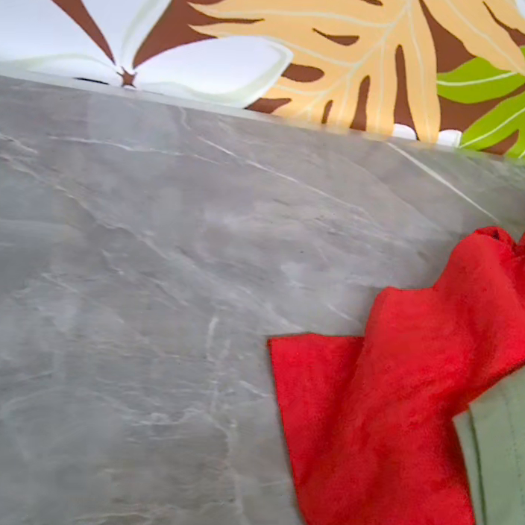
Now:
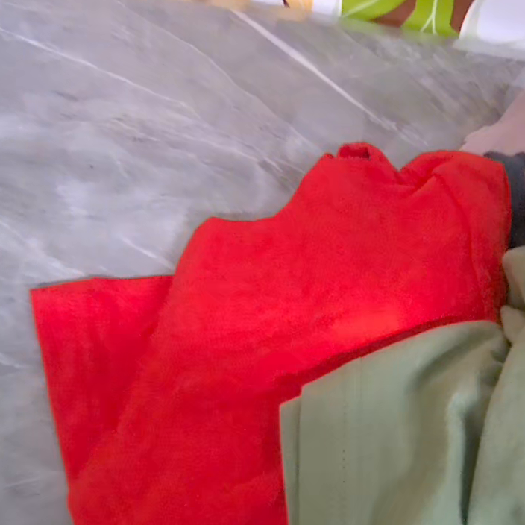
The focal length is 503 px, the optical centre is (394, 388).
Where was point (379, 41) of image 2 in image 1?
[493, 164]
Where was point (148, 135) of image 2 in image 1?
[338, 230]
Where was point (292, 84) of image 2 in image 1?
[435, 196]
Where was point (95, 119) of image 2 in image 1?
[302, 219]
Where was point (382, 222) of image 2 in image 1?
out of view
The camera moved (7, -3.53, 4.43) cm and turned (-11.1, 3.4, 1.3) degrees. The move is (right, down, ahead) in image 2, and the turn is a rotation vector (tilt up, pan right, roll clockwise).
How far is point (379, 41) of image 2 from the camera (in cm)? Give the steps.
Same point in image 1: (493, 164)
Lens distortion: small, but non-square pixels can throw off triangulation
Depth by eye ≈ 36.7 cm
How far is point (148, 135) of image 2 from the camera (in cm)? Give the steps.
Same point in image 1: (338, 230)
Lens distortion: small, but non-square pixels can throw off triangulation
Depth by eye ≈ 26.5 cm
